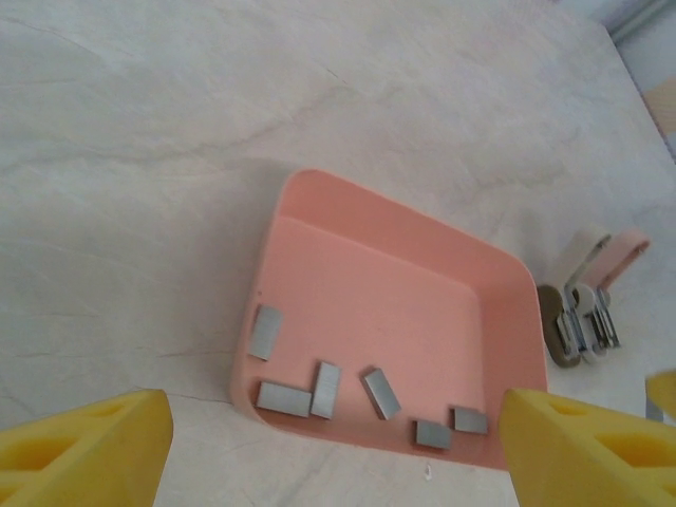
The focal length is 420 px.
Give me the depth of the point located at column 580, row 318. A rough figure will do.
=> The point located at column 580, row 318 sits about 0.33 m away.
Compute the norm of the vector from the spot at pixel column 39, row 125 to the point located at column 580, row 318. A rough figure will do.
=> They're about 0.38 m apart.
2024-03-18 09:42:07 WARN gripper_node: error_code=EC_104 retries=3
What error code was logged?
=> The logged error code was EC_104.
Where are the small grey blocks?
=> In the pink tray
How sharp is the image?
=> The image is somewhat soft and slightly hazy.
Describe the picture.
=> A pink tray holding several small grey metallic blocks sits on a pale marbled surface, with yellow gripper fingers at the lower corners and some pale and pink gadgets with metal parts to the right.
